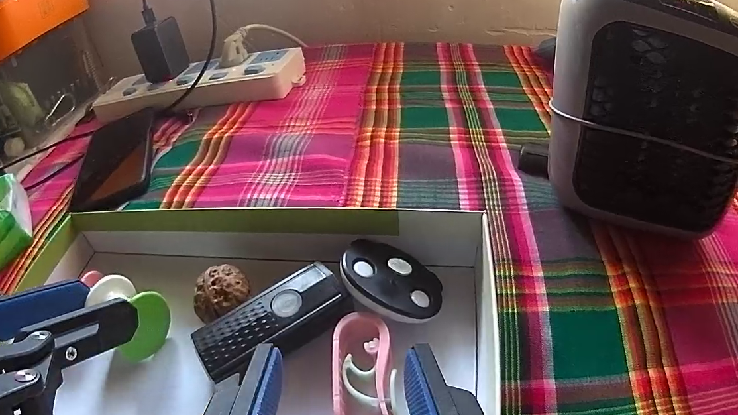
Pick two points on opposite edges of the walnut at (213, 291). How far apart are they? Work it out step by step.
Real size ≈ 2.7 cm
Edge pixels: (193, 304), (244, 273)
Size in the image = √((244 − 193)² + (304 − 273)²) = 60 px
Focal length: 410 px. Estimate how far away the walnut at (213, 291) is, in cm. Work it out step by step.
Depth = focal length × real size ÷ size in the image = 410 × 2.7 ÷ 60 = 18.4 cm
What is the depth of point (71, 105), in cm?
47.9
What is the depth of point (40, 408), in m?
0.081
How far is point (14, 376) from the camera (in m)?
0.080
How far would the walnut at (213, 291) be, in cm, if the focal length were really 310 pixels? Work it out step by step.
Depth = focal length × real size ÷ size in the image = 310 × 2.7 ÷ 60 = 13.9 cm
